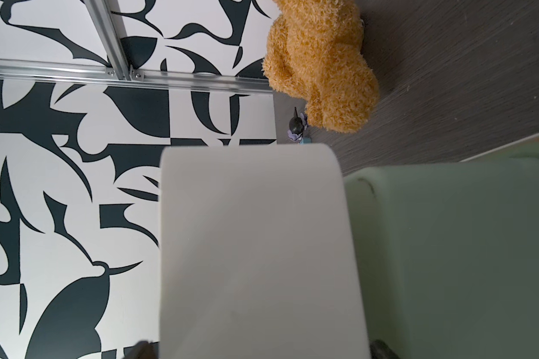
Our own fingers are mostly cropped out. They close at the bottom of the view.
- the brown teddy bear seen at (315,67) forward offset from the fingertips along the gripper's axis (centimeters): 38
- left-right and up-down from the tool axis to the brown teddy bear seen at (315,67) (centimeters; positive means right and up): (7, 5)
